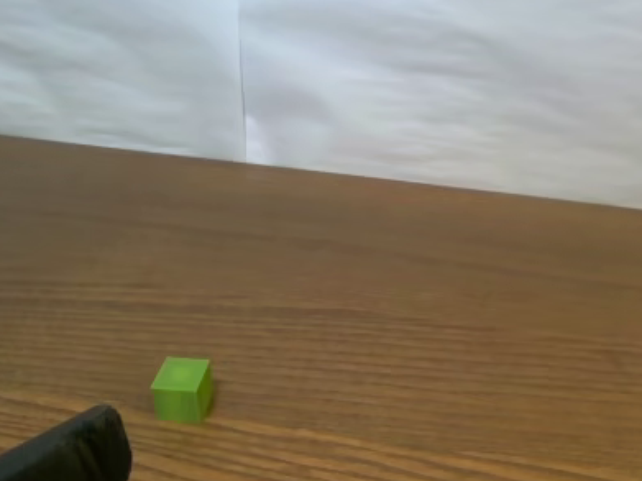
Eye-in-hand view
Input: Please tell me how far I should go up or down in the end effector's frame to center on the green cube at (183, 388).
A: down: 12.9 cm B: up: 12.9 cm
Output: A
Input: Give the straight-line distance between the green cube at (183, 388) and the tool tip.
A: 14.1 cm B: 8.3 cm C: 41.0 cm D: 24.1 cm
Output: D
